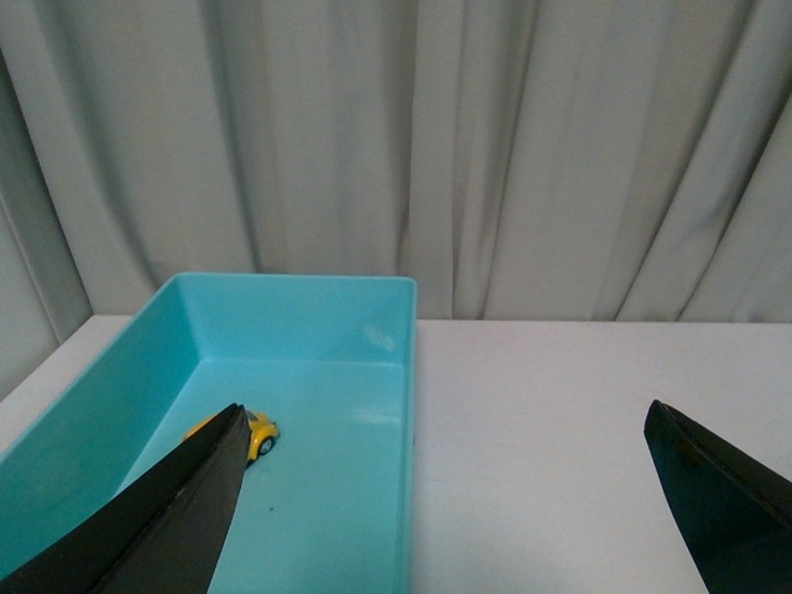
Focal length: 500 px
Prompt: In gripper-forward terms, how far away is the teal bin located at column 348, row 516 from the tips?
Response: 15.5 cm.

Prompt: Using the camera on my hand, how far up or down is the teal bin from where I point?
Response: 24.3 cm down.

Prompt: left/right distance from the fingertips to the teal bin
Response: 4.3 cm left.

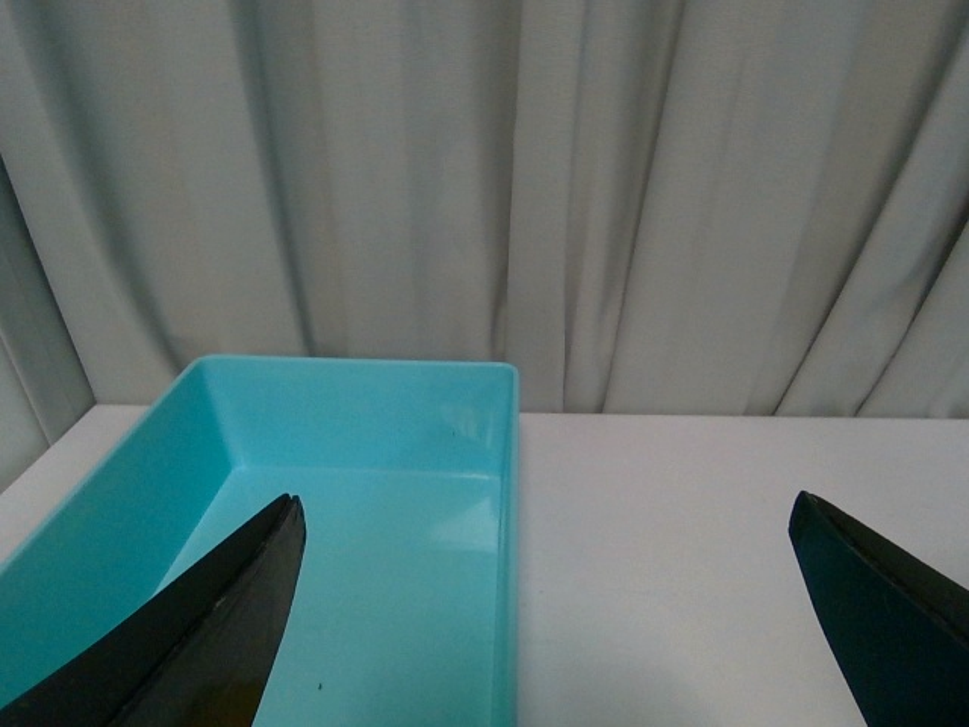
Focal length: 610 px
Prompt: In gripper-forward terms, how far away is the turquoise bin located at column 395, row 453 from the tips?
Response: 30.5 cm.

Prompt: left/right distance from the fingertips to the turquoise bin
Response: 7.8 cm left.

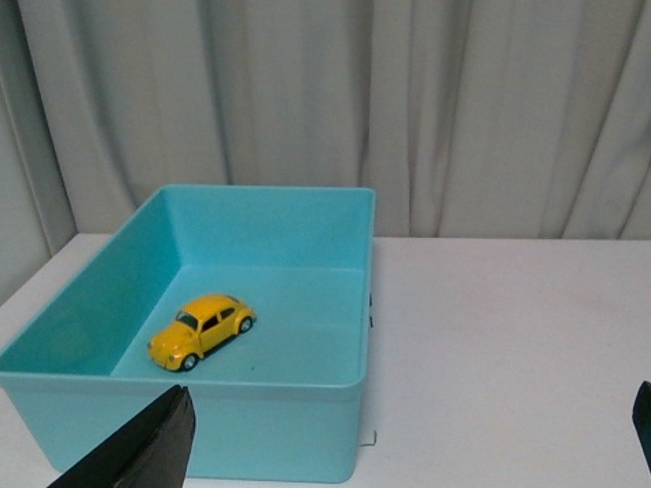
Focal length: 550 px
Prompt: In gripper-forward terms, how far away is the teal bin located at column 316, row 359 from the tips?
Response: 30.8 cm.

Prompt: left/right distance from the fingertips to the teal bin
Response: 4.4 cm left.

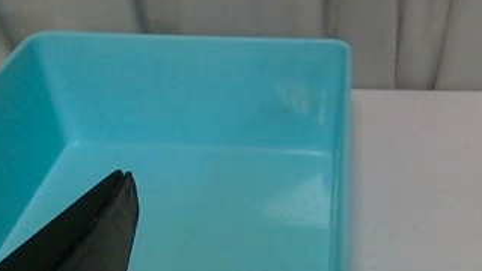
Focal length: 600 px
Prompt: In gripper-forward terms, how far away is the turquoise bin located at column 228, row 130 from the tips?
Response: 30.4 cm.

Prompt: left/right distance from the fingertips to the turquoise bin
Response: 7.8 cm left.

